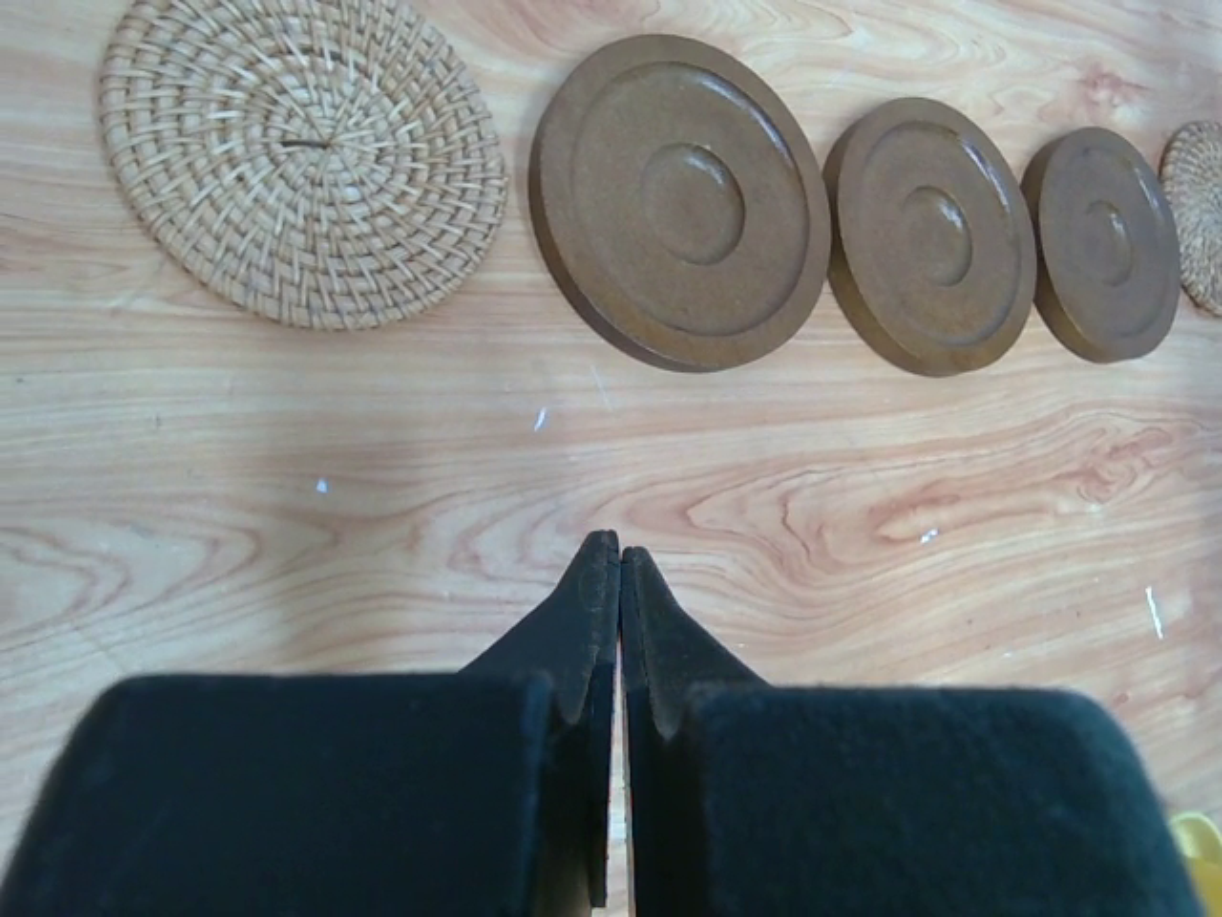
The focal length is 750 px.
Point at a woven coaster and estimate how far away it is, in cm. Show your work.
Location: (302, 148)
Opposite edges: (111, 164), (503, 164)
Size in the image = 503 - 111 = 392 px
True size ~ 9.8 cm
Distance from the camera = focal length * true size / size in the image = 750 * 9.8 / 392 = 18.8 cm
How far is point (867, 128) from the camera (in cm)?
27.8
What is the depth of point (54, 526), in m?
0.169
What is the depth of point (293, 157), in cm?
19.4
